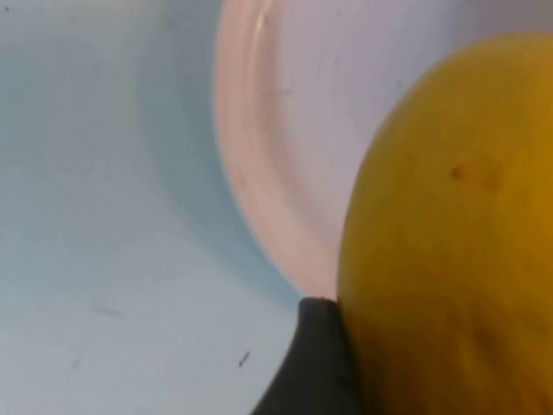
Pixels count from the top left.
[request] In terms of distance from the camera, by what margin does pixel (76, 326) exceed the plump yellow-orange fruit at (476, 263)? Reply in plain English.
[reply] Around 17.1 centimeters deeper.
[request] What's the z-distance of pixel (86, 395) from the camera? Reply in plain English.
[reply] The depth is 25.0 centimeters.
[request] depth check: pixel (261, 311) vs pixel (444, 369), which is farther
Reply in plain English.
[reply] Pixel (261, 311) is further away.
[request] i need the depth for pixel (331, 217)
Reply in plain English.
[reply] Roughly 22.9 centimeters.
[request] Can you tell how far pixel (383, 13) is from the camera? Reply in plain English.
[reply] Looks like 22.2 centimeters.
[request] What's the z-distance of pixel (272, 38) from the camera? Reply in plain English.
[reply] Depth: 22.5 centimeters.
